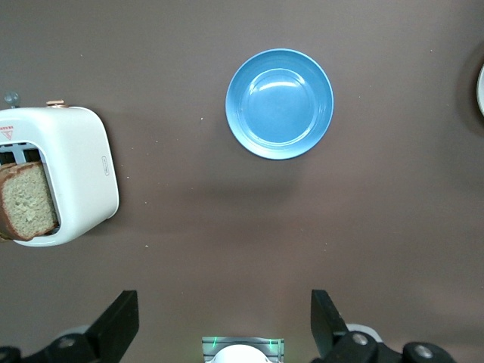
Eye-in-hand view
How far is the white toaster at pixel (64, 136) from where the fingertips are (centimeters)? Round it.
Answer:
43 centimeters
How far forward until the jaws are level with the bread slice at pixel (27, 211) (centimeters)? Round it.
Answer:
27 centimeters
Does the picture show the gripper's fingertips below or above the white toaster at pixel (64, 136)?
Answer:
below
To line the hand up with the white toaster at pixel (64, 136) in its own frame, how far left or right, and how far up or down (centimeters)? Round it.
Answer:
28 centimeters left, then 11 centimeters up
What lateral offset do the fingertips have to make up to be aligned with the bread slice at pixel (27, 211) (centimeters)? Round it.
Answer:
31 centimeters left
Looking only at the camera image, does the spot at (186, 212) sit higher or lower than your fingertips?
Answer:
higher
